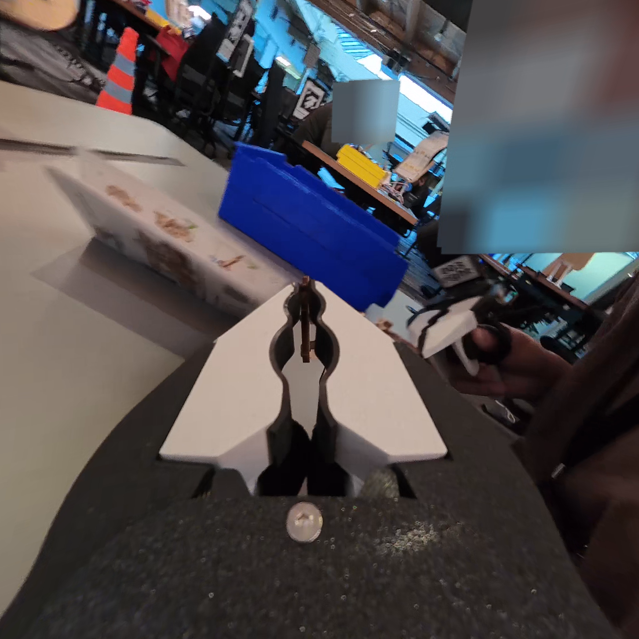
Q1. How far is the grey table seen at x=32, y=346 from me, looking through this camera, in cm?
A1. roughly 15.8 centimeters

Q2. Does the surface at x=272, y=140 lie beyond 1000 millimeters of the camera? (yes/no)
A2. yes

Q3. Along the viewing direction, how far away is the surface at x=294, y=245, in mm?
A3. roughly 428 millimeters

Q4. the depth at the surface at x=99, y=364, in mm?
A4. roughly 172 millimeters

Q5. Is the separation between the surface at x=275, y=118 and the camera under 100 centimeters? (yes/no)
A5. no

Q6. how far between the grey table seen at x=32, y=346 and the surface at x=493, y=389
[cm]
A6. roughly 37.4 centimeters

